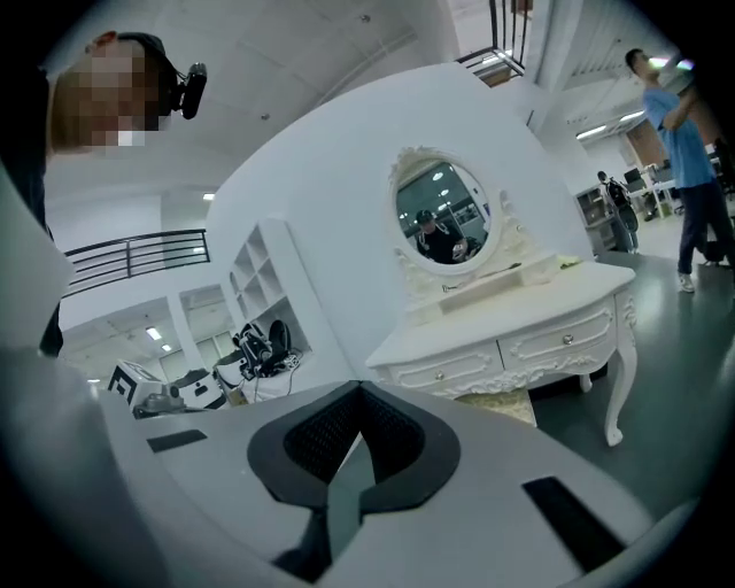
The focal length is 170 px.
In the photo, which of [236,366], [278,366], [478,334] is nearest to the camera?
[478,334]

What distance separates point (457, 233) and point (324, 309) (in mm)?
1033

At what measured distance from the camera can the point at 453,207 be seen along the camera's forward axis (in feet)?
2.41

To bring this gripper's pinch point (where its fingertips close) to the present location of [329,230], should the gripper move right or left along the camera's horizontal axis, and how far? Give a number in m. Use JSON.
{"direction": "left", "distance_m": 0.246}

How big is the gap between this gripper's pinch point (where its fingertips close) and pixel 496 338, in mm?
518

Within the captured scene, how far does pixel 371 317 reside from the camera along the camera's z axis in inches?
43.79

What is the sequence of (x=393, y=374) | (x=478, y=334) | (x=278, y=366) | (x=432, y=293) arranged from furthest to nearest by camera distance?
(x=278, y=366)
(x=432, y=293)
(x=393, y=374)
(x=478, y=334)

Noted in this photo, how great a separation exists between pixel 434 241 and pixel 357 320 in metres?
0.70

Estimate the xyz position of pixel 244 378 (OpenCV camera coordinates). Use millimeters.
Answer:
(-1187, 834, 1379)

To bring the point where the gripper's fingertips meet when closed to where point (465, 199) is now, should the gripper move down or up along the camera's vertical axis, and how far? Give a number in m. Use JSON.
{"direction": "up", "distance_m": 0.492}

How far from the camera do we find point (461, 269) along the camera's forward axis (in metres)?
0.75

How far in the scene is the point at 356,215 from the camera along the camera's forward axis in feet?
3.24

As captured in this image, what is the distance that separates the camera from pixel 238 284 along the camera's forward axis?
1.50m

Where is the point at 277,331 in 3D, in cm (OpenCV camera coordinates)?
(-85.2, 37.2, 153.3)

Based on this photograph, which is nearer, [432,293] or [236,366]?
[432,293]

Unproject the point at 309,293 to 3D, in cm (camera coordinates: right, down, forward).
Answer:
(-43.7, 0.7, 129.1)

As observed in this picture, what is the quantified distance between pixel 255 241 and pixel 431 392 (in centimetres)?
156.7

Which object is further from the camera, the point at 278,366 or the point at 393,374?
the point at 278,366

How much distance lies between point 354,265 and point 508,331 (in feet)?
2.87

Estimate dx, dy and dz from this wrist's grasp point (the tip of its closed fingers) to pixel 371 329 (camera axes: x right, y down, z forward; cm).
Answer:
(3.9, 18.9, 102.7)

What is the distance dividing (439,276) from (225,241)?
108.53 inches

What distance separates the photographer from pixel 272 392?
0.97 m

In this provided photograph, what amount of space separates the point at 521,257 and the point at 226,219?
3.05 m

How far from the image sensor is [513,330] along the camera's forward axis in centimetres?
40.3

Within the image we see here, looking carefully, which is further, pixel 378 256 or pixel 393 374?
pixel 378 256

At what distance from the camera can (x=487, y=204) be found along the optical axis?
64.8 cm

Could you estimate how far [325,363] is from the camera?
1.21 meters
